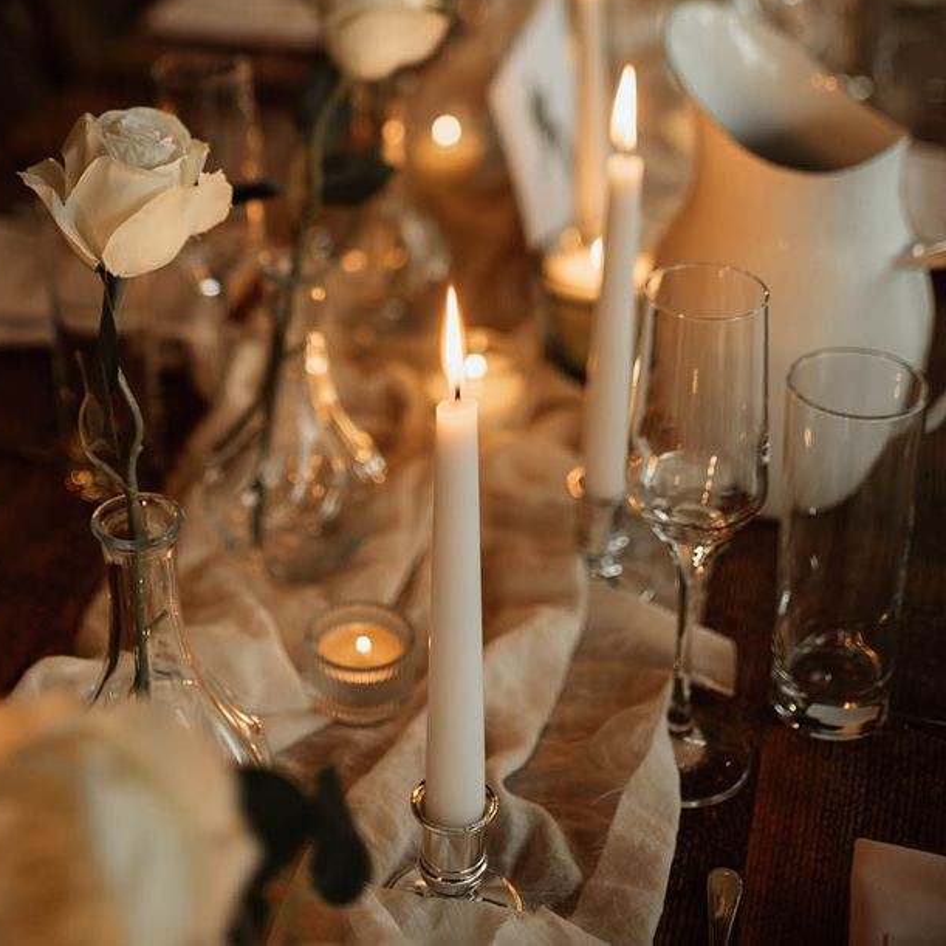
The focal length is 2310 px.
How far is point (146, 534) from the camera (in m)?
0.822
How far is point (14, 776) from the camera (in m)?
0.632
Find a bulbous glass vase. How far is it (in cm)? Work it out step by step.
Pixel: (296, 454)
Edges: (293, 581), (305, 274)
Size in the image = √((305 - 293)² + (581 - 274)²) = 307 px
Physical size ≈ 14.4 cm
Distance from the camera = focal length · physical size / size in the image = 2310 · 14.4 / 307 = 108.4 cm
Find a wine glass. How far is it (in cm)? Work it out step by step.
Pixel: (702, 465)
Edges: (697, 804), (702, 265)
Size in the image = √((702 - 697)² + (804 - 265)²) = 539 px
Physical size ≈ 21.7 cm
Distance from the camera = focal length · physical size / size in the image = 2310 · 21.7 / 539 = 93.0 cm
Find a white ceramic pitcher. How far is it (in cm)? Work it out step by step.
Pixel: (796, 197)
Edges: (712, 2), (856, 346)
Size in the image = √((856 - 712)² + (346 - 2)²) = 373 px
Physical size ≈ 17.3 cm
Distance from the camera = focal length · physical size / size in the image = 2310 · 17.3 / 373 = 107.1 cm
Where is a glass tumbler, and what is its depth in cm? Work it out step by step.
Pixel: (843, 538)
Edges: (827, 739), (858, 352)
Size in the image = √((858 - 827)² + (739 - 352)²) = 388 px
Physical size ≈ 16.1 cm
Distance from the camera = focal length · physical size / size in the image = 2310 · 16.1 / 388 = 95.9 cm
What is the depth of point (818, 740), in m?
0.959
